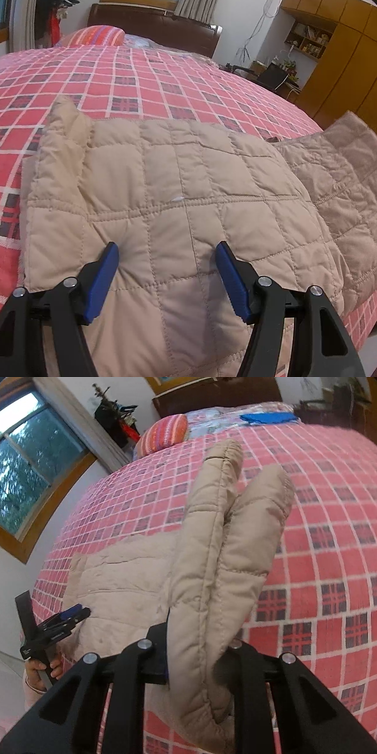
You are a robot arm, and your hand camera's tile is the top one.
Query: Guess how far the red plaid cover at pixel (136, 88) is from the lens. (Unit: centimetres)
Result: It's 30 centimetres away.
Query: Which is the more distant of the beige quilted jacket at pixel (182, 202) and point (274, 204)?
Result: Point (274, 204) sits farther back.
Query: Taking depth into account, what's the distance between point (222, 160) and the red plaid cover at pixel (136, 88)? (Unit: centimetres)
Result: Close to 24 centimetres.
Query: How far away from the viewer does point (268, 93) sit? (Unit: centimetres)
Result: Its depth is about 66 centimetres.
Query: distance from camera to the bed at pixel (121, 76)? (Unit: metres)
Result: 0.32 metres, roughly.
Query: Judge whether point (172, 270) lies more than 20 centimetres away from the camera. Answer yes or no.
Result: no
